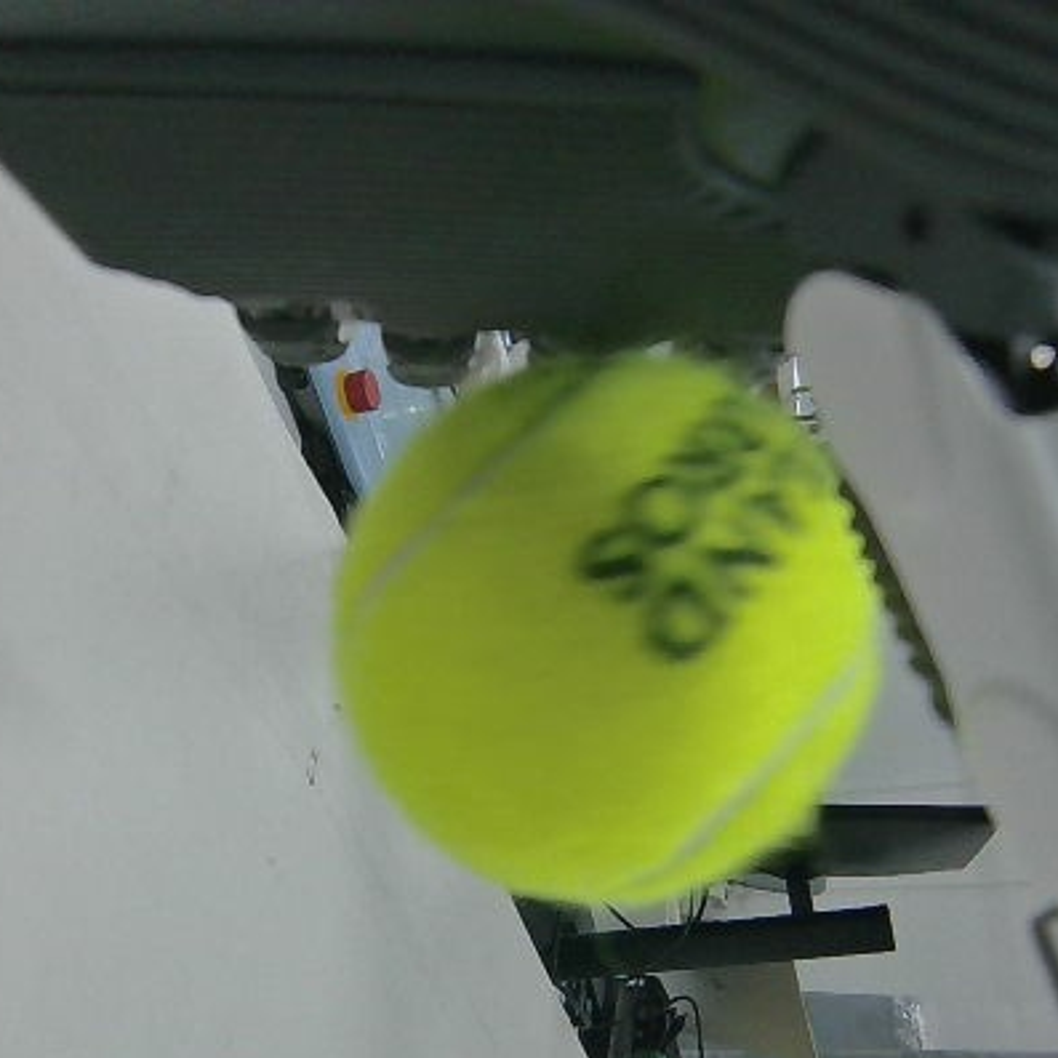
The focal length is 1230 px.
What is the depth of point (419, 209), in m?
0.102
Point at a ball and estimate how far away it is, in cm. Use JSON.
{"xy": [611, 624], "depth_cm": 16.4}
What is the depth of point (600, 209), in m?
0.101
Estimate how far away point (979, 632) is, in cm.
10.9
